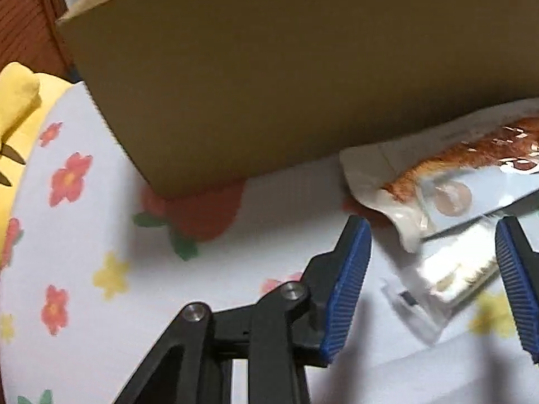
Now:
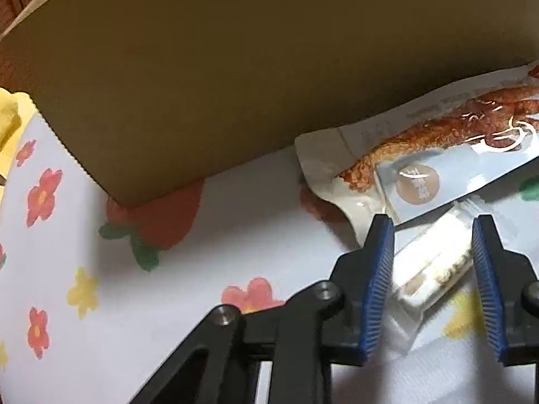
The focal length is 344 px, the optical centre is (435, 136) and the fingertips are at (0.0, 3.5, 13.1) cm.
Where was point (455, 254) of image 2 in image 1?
[482, 259]
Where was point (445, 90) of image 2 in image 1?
[475, 116]
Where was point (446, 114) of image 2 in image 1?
[478, 138]
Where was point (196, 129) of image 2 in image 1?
[247, 133]
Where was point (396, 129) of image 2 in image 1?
[433, 149]
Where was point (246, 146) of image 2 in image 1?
[291, 153]
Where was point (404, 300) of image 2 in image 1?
[436, 296]
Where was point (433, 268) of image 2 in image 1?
[462, 270]
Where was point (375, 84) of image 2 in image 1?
[415, 107]
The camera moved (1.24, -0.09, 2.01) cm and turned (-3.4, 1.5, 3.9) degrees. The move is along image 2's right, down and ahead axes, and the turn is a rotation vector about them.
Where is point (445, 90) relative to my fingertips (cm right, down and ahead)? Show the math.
Match in image 1: (475, 116)
Lens distortion: small
With the camera's turn undone = (475, 116) rotated by (3.4, -1.5, -3.9) degrees = (464, 93)
Shift in x = 464 - 445 = 19 px
Pixels from centre = 464 - 435 = 29 px
Depth = (focal length × move right - pixels from centre × move ahead) / shift = (344 × 1.24 - 29 × 2.01) / 19 = (426.56 - 58.29) / 19 = 368.27 / 19 = 19.4 cm
Right of the camera = (x - centre x) × depth / focal length = (445 - 435) × 19.4 / 344 = 0.6 cm
Down from the camera = (y - centre y) × depth / focal length = (90 - 136) × 19.4 / 344 = -2.6 cm
Offset = (right, down, depth) - fingertips = (0.6, -2.6, 19.4) - (0.0, 3.5, 13.1) = (0.6, -6.1, 6.3) cm
Between the fingers? no
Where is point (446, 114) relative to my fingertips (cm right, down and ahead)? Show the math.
Match in image 1: (478, 138)
Lens distortion: small
With the camera's turn undone = (478, 138) rotated by (3.4, -1.5, -3.9) degrees = (468, 115)
Shift in x = 468 - 446 = 22 px
Pixels from centre = 468 - 435 = 33 px
Depth = (focal length × move right - pixels from centre × move ahead) / shift = (344 × 1.24 - 33 × 2.01) / 22 = (426.56 - 66.33) / 22 = 360.23 / 22 = 16.4 cm
Right of the camera = (x - centre x) × depth / focal length = (446 - 435) × 16.4 / 344 = 0.5 cm
Down from the camera = (y - centre y) × depth / focal length = (114 - 136) × 16.4 / 344 = -1.0 cm
Offset = (right, down, depth) - fingertips = (0.5, -1.0, 16.4) - (0.0, 3.5, 13.1) = (0.5, -4.5, 3.3) cm
Between the fingers? no
